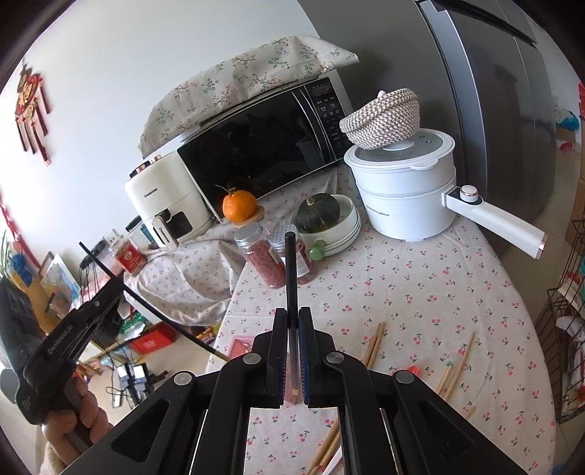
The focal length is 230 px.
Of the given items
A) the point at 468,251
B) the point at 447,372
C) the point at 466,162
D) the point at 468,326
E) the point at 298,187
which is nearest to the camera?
the point at 447,372

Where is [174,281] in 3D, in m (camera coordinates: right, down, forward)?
(-0.403, 0.081, 0.679)

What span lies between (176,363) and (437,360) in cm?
103.0

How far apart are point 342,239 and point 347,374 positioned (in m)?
0.41

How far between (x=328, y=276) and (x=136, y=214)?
2.974 feet

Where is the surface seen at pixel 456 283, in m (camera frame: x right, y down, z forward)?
(0.278, 0.046, 0.313)

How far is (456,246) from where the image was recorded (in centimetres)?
36.2

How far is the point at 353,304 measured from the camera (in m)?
0.39

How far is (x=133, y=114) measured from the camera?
606mm

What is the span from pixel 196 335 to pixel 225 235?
40.1 cm

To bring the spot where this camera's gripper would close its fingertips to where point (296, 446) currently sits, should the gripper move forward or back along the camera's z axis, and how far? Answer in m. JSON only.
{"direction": "forward", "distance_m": 0.103}

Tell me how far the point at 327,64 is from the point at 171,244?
0.67 meters

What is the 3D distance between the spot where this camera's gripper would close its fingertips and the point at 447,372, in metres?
0.26

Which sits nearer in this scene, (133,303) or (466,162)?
(466,162)

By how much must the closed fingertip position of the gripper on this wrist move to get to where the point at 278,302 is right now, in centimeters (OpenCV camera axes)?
(-3.3, 5.9, 33.4)

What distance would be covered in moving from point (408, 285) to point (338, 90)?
80.9 cm

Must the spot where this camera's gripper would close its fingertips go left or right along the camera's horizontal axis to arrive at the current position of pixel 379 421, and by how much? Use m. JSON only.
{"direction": "right", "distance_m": 0.023}

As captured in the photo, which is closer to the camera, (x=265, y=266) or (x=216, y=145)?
(x=265, y=266)

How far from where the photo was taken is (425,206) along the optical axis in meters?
0.35

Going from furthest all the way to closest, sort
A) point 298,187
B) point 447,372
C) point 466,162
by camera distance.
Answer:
point 298,187, point 466,162, point 447,372

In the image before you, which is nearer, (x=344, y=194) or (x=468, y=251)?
(x=468, y=251)

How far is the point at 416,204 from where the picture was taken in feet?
1.16

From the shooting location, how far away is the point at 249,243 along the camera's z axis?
418 millimetres

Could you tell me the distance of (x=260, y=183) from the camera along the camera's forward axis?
59.2 centimetres

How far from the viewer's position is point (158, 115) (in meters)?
0.39

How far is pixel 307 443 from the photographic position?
9.12 inches

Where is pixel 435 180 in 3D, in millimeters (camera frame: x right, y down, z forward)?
(242, -131, 316)
